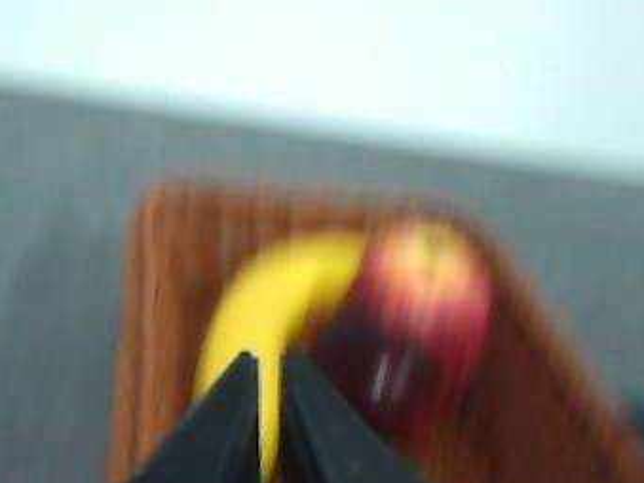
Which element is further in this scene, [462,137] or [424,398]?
[462,137]

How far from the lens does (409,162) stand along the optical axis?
759 mm

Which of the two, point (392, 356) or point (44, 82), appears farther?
point (44, 82)

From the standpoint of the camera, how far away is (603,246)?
2.211 ft

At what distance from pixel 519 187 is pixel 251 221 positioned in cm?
35.6

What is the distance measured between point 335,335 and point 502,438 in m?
0.091

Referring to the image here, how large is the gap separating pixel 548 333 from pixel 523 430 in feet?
0.154

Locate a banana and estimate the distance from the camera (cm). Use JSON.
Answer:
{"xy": [268, 291], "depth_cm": 41.4}

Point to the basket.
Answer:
(173, 339)

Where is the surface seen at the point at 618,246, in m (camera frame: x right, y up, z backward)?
(0.226, -0.003, -0.679)

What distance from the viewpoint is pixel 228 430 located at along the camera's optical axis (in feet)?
0.325

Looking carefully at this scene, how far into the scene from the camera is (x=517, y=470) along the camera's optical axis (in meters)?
0.375

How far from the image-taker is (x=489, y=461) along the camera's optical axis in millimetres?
392

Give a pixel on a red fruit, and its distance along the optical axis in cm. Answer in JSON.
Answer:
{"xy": [416, 310], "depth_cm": 38.6}

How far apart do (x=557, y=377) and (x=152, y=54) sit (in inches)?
18.83

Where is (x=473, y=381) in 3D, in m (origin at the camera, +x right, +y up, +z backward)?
(0.072, -0.066, -0.424)

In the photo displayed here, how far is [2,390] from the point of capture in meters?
0.388

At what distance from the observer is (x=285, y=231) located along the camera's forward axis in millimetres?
473

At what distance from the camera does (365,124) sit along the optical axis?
77.7 cm

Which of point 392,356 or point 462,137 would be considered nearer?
point 392,356
